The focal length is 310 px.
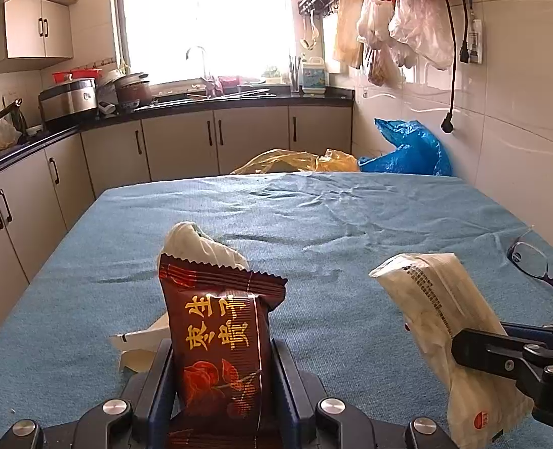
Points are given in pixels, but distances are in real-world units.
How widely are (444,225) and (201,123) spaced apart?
132.8 cm

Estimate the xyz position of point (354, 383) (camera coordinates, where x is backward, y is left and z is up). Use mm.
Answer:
(-170, -52, -95)

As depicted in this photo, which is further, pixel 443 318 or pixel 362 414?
pixel 443 318

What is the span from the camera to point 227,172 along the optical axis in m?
1.574

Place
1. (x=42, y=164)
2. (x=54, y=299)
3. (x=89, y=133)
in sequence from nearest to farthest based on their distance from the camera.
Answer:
(x=54, y=299)
(x=42, y=164)
(x=89, y=133)

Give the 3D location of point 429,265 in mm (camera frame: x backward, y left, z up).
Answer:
(-151, -82, -19)

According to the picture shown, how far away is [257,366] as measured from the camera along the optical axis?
3.69 inches

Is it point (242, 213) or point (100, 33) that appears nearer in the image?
point (242, 213)

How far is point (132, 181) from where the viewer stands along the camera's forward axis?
5.023 ft

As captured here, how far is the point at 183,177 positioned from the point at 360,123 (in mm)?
942

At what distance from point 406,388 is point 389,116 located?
116.3cm

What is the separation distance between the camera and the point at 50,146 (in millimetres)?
1089

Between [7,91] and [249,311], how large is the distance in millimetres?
2140

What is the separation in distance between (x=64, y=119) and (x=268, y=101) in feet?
3.506

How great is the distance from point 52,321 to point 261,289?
0.199 m

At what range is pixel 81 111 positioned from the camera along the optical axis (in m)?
1.332

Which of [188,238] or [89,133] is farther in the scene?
[89,133]

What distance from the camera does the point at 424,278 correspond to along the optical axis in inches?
5.90

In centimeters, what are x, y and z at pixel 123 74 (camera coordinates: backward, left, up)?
(-167.0, 92.9, 101.4)

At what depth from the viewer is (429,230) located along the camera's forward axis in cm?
36.4

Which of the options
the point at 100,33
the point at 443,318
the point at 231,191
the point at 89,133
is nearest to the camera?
the point at 443,318

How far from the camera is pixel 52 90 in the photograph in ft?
4.000

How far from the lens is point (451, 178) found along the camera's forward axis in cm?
58.2
